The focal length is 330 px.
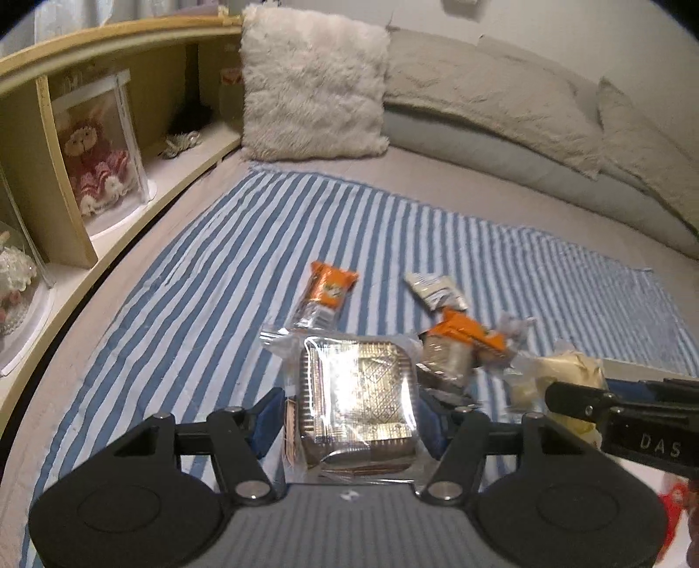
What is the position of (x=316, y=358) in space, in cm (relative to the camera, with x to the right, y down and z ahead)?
(-1.4, 1.7, 13.9)

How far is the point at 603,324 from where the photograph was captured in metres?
0.407

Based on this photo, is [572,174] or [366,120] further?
[572,174]

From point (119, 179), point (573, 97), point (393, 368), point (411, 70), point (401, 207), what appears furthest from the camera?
point (573, 97)

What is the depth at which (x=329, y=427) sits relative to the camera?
12.3 centimetres

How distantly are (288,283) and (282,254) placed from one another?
2.02 inches

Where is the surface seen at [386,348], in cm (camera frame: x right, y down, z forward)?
(1.6, 1.3, 14.4)

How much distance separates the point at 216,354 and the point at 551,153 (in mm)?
969

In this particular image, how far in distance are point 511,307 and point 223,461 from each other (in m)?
0.425

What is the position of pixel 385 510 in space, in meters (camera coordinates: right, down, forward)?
(0.007, 0.037, 0.055)

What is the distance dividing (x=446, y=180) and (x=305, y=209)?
409 millimetres

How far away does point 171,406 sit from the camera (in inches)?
9.22

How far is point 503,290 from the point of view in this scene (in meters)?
0.431

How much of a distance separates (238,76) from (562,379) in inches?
35.56

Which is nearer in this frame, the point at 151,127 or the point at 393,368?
the point at 393,368

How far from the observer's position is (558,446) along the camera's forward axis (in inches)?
2.96

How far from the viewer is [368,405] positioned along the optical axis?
0.424 ft

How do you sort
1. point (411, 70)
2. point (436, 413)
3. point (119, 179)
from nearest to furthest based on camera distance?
point (436, 413), point (119, 179), point (411, 70)

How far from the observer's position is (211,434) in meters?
0.083

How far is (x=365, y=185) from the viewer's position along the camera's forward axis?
1.786 ft

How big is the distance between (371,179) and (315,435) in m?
0.610

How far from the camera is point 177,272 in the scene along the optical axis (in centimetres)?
33.5

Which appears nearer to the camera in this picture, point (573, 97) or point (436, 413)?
point (436, 413)
